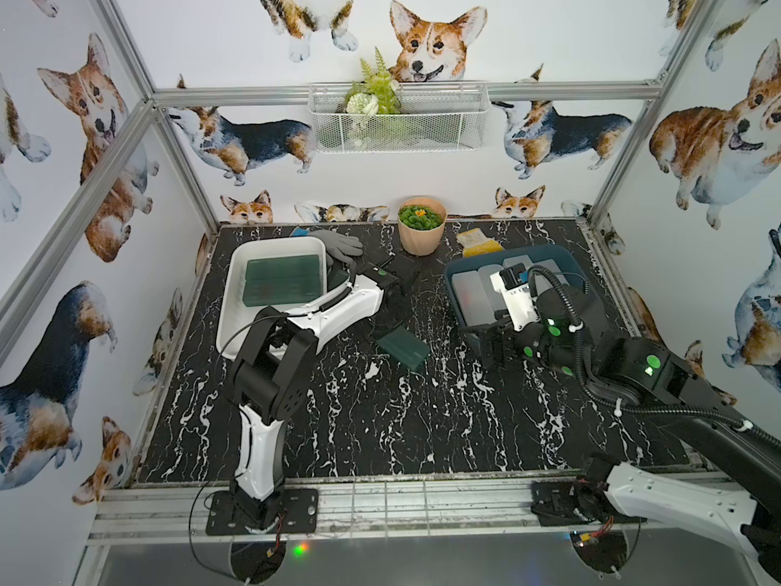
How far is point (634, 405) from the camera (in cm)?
44.8
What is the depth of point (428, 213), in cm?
110.2
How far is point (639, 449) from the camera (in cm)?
82.5
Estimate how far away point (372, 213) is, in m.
1.266
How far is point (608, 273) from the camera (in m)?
1.143
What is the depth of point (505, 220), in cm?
126.0
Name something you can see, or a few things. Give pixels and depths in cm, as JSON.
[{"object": "yellow knit glove", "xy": [473, 242], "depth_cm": 117.7}, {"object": "beige ribbed flower pot", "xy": [422, 219], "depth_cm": 108.0}]
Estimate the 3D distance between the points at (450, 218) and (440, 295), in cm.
31.4
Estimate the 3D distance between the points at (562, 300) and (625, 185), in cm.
86.4
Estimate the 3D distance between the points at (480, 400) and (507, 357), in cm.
34.5
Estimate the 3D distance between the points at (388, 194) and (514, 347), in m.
0.744
